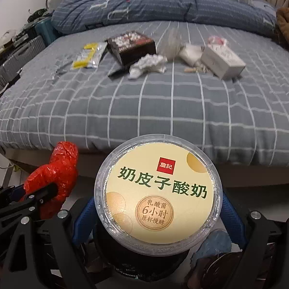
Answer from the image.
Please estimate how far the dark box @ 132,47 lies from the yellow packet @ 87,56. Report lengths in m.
~0.148 metres
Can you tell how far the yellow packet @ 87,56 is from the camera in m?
~0.346 metres
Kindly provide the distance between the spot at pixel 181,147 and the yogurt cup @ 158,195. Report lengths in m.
~0.037 metres
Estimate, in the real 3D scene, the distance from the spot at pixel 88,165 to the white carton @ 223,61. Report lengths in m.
~0.392 metres
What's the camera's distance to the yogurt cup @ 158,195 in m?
~0.083 metres
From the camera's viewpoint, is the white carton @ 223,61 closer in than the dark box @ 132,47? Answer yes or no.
Yes
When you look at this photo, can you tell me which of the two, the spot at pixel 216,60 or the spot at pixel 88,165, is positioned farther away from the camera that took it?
The spot at pixel 88,165
